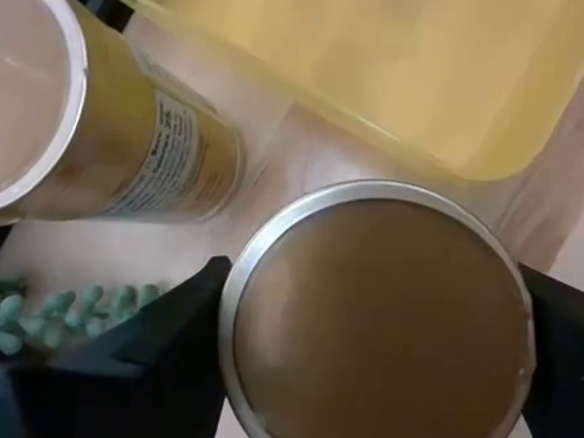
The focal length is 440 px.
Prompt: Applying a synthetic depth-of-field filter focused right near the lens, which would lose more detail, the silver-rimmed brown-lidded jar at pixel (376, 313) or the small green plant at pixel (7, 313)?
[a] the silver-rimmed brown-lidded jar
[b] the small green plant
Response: b

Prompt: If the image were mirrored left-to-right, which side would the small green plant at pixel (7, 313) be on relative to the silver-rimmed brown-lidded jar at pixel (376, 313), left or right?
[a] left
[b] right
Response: b

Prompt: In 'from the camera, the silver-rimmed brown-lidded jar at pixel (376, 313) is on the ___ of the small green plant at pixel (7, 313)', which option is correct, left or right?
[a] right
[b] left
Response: a

